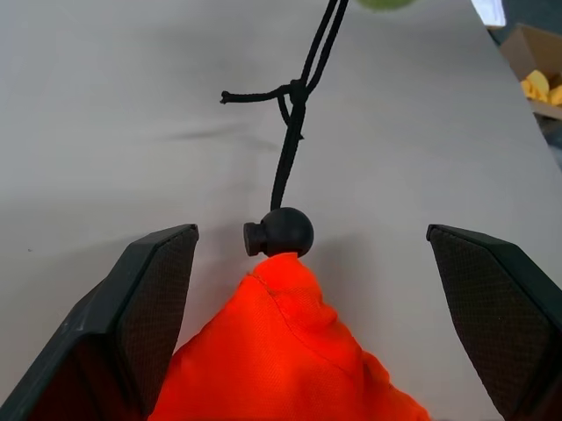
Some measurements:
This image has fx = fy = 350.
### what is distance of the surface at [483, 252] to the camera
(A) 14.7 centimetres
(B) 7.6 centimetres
B

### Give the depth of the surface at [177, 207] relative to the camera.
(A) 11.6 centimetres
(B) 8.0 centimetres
A

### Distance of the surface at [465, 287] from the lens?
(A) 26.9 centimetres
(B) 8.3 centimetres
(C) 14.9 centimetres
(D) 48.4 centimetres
B

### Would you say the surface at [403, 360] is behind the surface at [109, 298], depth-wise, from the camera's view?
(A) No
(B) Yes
B

